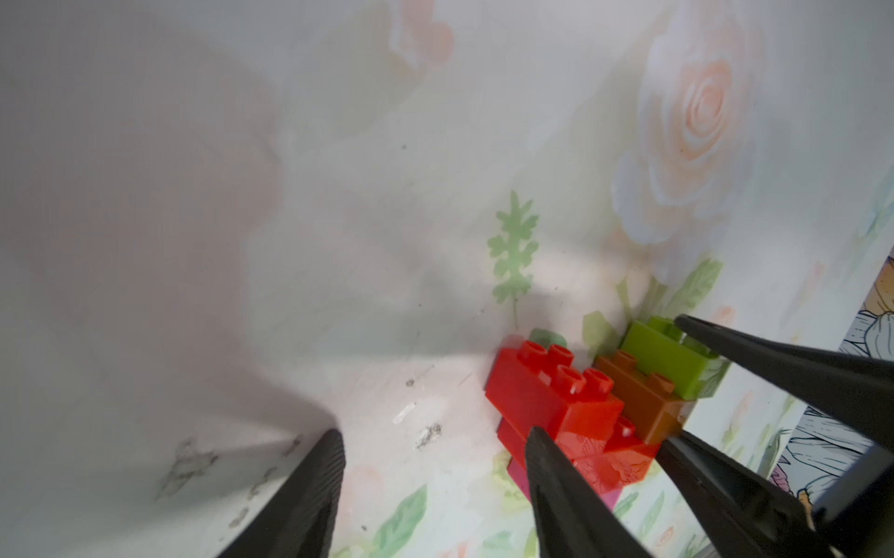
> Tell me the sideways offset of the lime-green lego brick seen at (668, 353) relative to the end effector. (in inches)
right 4.1
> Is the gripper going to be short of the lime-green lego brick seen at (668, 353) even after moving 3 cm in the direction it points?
Yes.
